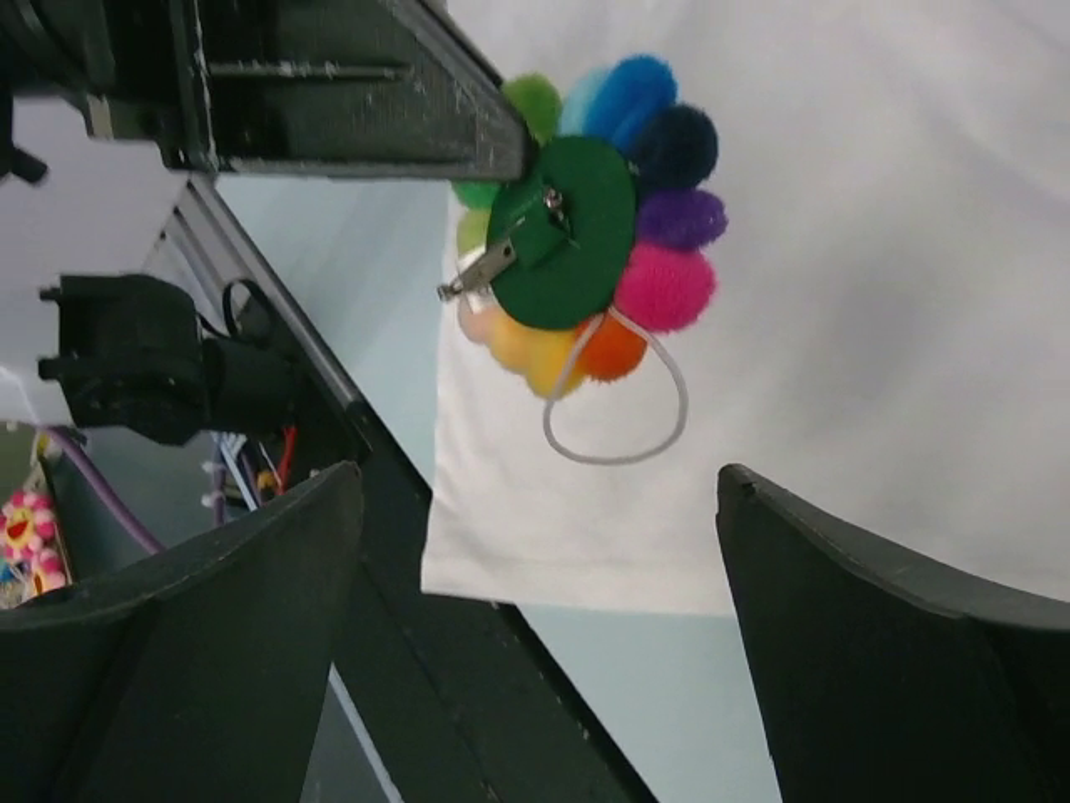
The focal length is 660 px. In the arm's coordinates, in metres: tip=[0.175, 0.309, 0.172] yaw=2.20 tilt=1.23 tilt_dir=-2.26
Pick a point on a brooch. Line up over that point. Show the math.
Brooch: at (585, 235)
Spot straight below the gripper: (757, 522)
Gap right in the image ≈ 0.024 m (measured in the arm's xy plane; from this camera angle, the point appears left of the landing spot)
Gap up in the image ≈ 0.047 m
Image right, in the arm's axes = (cos(yaw), sin(yaw)) = (cos(2.20), sin(2.20)) = (-0.589, 0.808)
Image up, in the arm's axes = (-sin(yaw), cos(yaw)) = (-0.808, -0.589)
Move = gap right × image right + gap up × image up = 0.024 × (-0.589, 0.808) + 0.047 × (-0.808, -0.589) = (-0.052, -0.008) m
New position = tip + move = (0.175, 0.309) + (-0.052, -0.008) = (0.123, 0.301) m
Length of the move = √((-0.052)² + (-0.008)²) = 0.053 m
Lined up before the move (within 0.02 m)? 0.053 ≥ 0.02, so no
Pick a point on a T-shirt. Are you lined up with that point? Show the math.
T-shirt: at (870, 335)
Spot straight below the gripper: (757, 522)
Gap right in the image ≈ 0.053 m
Gap up in the image ≈ 0.071 m
Image right, in the arm's axes = (cos(yaw), sin(yaw)) = (cos(2.20), sin(2.20)) = (-0.589, 0.808)
Image up, in the arm's axes = (-sin(yaw), cos(yaw)) = (-0.808, -0.589)
Move = gap right × image right + gap up × image up = 0.053 × (-0.589, 0.808) + 0.071 × (-0.808, -0.589) = (-0.089, 0.001) m
New position = tip + move = (0.175, 0.309) + (-0.089, 0.001) = (0.086, 0.310) m
Length of the move = √((-0.089)² + 0.001²) = 0.089 m
Lined up (within 0.02 m)? 0.089 ≥ 0.02, so no
